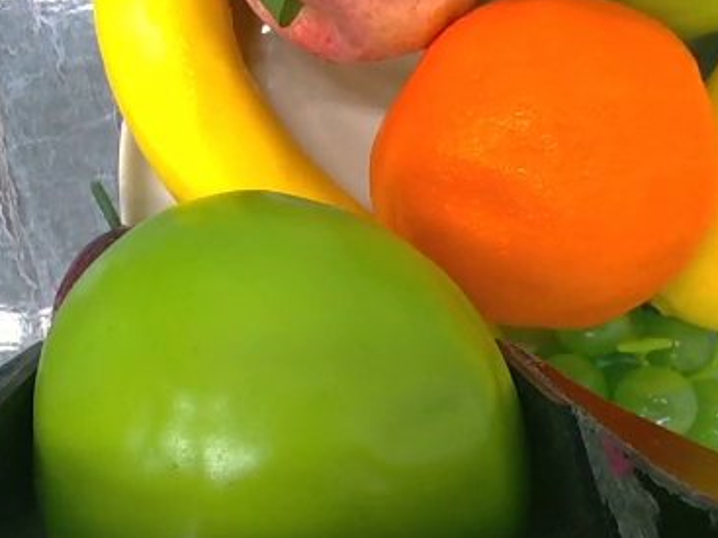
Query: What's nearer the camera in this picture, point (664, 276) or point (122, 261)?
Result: point (122, 261)
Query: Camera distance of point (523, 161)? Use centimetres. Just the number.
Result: 15.1
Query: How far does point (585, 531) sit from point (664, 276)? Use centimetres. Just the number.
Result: 8.1
